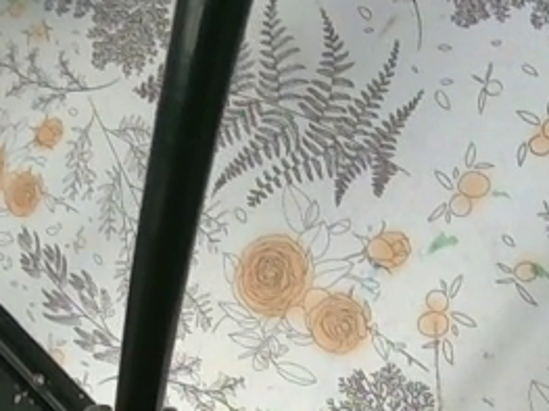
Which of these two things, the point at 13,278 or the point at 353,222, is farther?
the point at 13,278

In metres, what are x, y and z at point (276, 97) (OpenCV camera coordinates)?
(0.000, -0.052, 0.418)

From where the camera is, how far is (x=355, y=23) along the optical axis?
40.8 centimetres

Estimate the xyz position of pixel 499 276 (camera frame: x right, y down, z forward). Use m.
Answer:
(0.091, 0.030, 0.353)

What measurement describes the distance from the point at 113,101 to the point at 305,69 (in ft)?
0.377

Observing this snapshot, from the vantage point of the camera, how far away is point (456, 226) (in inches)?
14.38

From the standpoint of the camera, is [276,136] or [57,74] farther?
[57,74]

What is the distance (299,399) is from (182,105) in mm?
318

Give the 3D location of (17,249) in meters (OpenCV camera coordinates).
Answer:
(-0.153, 0.025, 0.474)

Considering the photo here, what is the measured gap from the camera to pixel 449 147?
37.5 cm

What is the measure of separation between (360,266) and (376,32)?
109mm

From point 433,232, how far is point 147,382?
0.288 m

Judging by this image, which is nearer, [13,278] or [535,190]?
[535,190]

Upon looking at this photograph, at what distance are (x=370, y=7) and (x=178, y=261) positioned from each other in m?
0.342

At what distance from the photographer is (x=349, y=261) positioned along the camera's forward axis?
38.2cm

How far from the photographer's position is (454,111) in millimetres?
377

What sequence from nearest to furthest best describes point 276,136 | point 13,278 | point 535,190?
1. point 535,190
2. point 276,136
3. point 13,278

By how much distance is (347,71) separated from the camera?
1.326ft

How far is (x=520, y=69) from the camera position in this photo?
1.212 feet

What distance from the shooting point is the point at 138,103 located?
0.456 meters

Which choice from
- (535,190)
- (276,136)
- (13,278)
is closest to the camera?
(535,190)

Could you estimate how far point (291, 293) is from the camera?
39.1cm

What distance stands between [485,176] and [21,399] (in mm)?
274
